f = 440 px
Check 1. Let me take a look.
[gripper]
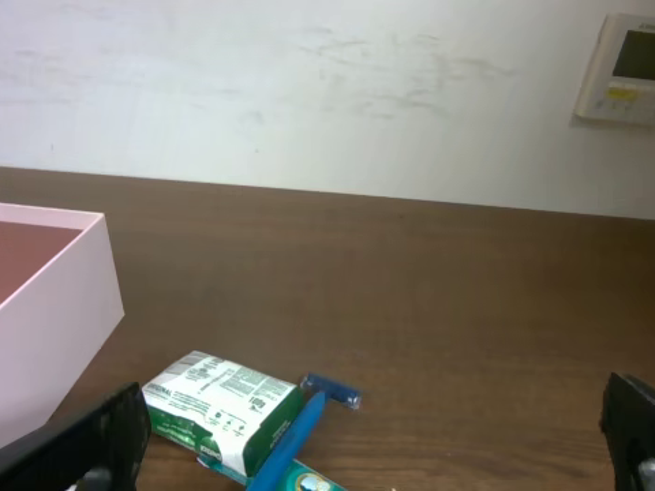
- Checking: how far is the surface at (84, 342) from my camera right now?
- 322 millimetres
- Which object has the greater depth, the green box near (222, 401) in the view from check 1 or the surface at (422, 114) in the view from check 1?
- the surface at (422, 114) in the view from check 1
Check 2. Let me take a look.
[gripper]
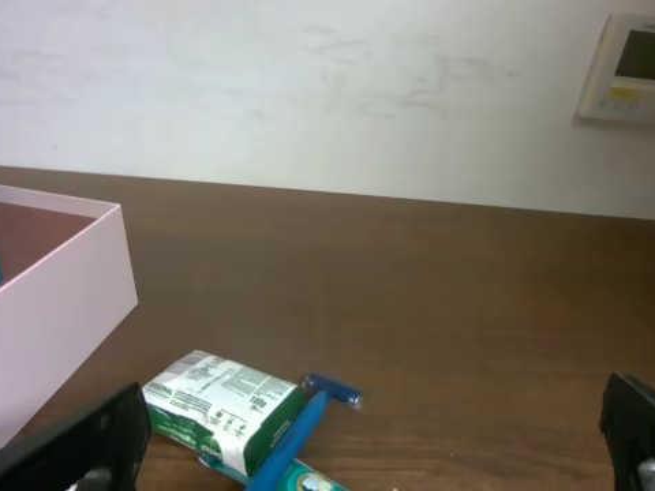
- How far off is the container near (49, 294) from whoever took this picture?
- 276 millimetres
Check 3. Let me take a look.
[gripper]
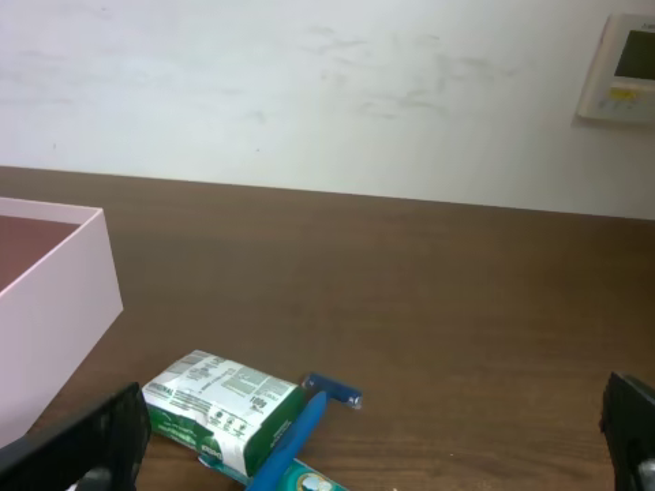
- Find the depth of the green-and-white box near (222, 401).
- 257 millimetres
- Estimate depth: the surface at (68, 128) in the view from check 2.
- 592 millimetres
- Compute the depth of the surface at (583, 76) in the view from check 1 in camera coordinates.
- 538 millimetres
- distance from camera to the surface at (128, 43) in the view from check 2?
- 539 millimetres
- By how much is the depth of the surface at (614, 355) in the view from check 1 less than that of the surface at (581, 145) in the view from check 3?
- 214 millimetres
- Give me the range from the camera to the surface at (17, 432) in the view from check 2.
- 266 millimetres
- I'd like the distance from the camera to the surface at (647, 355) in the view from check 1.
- 370 millimetres
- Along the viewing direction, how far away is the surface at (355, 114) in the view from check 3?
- 572 millimetres
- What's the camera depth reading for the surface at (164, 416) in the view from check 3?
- 261 millimetres
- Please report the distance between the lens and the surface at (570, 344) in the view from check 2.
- 377 millimetres
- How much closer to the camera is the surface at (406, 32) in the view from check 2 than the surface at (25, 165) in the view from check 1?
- 97 millimetres
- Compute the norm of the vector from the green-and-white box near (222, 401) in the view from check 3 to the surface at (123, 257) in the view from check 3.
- 248 millimetres
